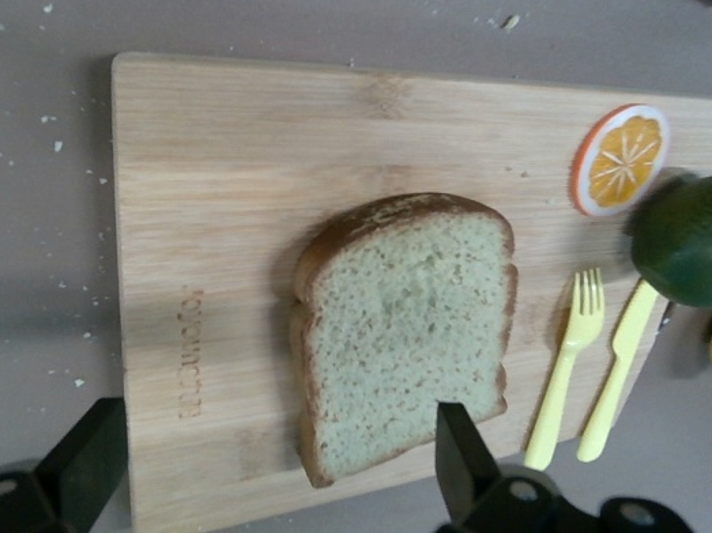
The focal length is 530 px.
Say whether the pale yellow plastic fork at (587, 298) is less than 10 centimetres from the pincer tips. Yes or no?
no
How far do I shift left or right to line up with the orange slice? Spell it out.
right sixteen centimetres
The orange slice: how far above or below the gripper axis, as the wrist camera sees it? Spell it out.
up eight centimetres
